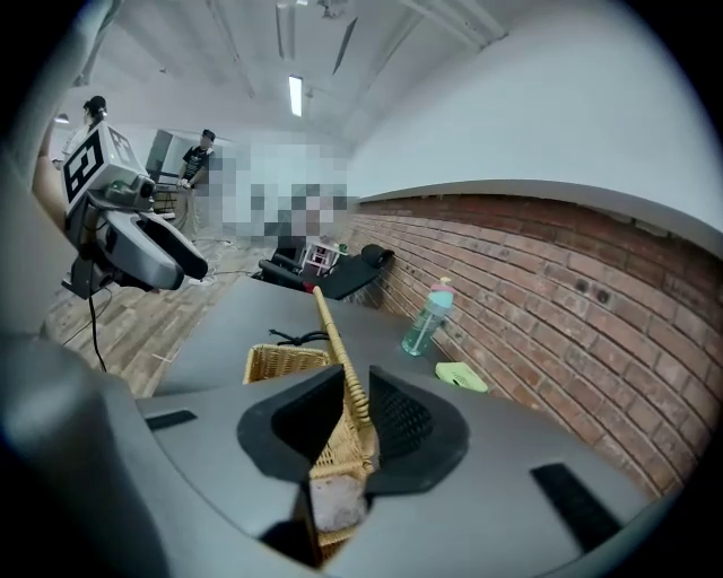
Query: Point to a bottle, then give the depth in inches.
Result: (426,321), 21 inches
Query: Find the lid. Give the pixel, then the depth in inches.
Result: (340,351), 5 inches
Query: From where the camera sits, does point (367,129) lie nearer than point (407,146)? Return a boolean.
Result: False
